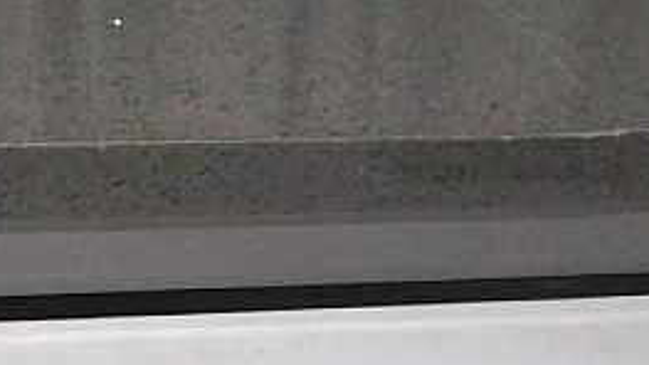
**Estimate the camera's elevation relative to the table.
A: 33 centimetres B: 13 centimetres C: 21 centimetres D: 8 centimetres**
A

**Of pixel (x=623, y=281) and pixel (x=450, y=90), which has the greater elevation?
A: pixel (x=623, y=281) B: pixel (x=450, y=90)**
B

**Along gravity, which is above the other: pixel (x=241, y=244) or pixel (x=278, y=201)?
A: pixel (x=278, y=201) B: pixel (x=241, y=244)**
A

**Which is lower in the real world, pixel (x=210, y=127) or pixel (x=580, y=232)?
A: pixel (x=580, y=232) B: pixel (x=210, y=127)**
A

